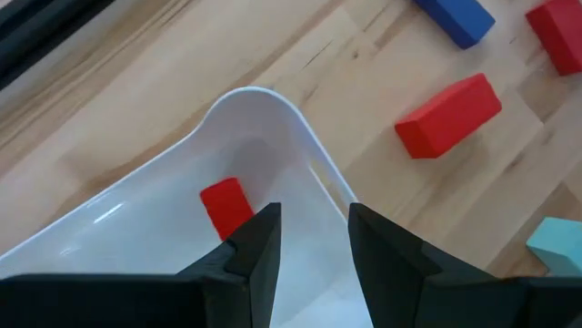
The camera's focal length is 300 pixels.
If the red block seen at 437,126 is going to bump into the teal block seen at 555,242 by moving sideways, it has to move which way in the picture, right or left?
right
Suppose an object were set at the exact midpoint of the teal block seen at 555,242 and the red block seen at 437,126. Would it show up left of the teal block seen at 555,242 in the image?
yes
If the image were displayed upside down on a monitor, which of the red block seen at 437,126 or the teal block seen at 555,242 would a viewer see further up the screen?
the teal block
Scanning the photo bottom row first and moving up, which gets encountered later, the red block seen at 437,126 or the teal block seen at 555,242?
the red block
